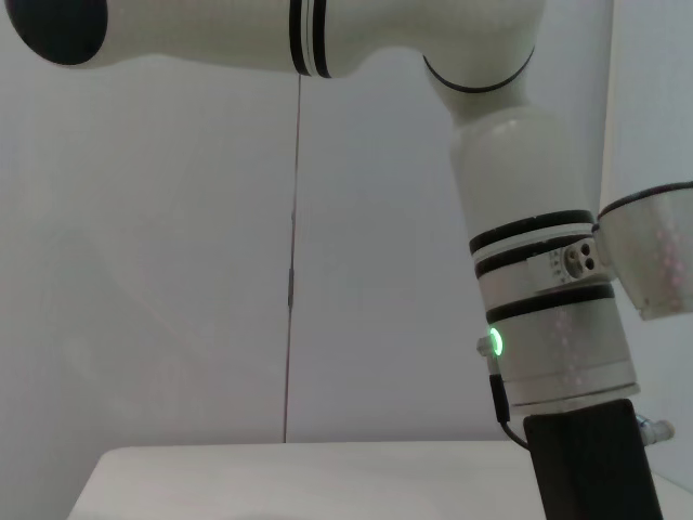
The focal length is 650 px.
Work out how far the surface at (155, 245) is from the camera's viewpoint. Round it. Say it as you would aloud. Seventy-three centimetres.
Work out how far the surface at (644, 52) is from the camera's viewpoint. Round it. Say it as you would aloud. Seventy-five centimetres.
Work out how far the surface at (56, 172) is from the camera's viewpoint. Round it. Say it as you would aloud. Seventy centimetres.
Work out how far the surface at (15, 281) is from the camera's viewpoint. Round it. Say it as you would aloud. Seventy centimetres.
